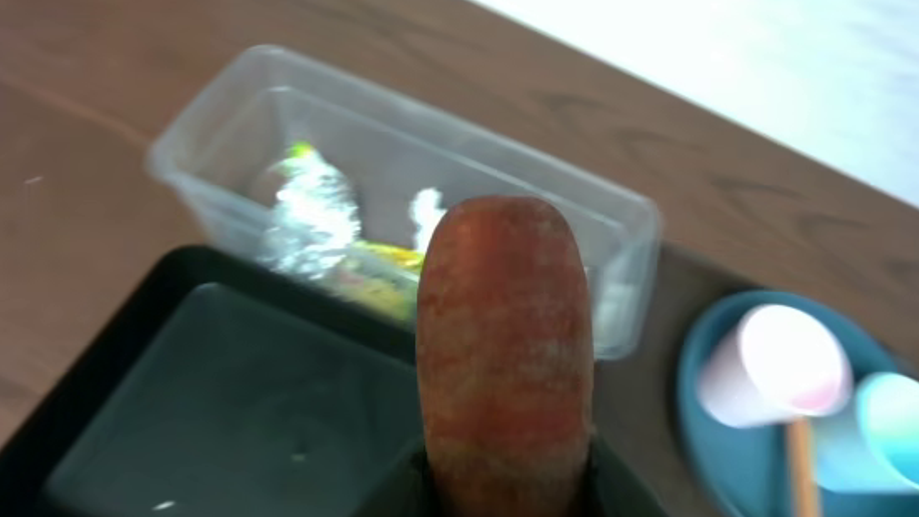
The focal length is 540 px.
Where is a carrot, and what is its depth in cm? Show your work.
Pixel: (502, 324)
Opposite edges: (419, 384), (591, 384)
Span in pixels = 591 - 419 = 172 px
Real span: about 2.7 cm
Depth = focal length * real span / span in pixels = 540 * 2.7 / 172 = 8.5 cm
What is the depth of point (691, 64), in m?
0.58
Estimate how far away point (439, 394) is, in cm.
8.2
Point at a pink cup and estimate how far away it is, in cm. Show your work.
Pixel: (776, 379)
Opposite edges: (765, 305), (779, 422)
Span in pixels = sqrt((779 - 765)^2 + (422 - 305)^2) = 118 px
Real span: about 7.9 cm
Depth = focal length * real span / span in pixels = 540 * 7.9 / 118 = 36.2 cm
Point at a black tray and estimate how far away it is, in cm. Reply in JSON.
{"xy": [194, 461], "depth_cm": 33.5}
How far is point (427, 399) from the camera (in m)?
0.09
